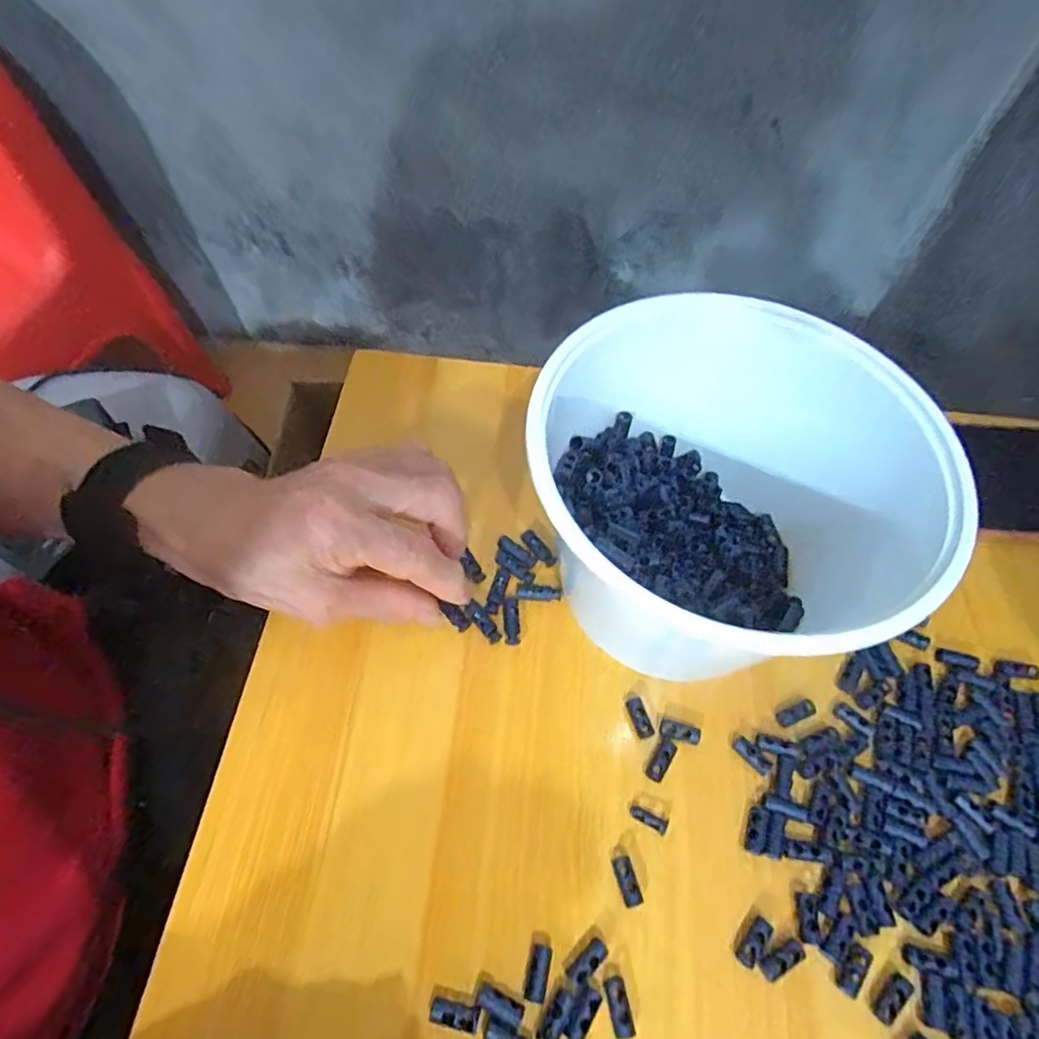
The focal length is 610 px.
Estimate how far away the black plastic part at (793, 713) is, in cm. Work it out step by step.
Endpoints: (776, 722), (814, 703)
Physical size: about 2.0 cm
Size in the image = sqrt((814 - 776)^2 + (722 - 703)^2) = 42 px
Distance from the camera = focal length * physical size / size in the image = 610 * 2.0 / 42 = 29.0 cm
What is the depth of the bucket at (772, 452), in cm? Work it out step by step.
Endpoints: (533, 487), (976, 487)
Physical size: about 20.1 cm
Size in the image = 976 - 533 = 443 px
Distance from the camera = focal length * physical size / size in the image = 610 * 20.1 / 443 = 27.7 cm
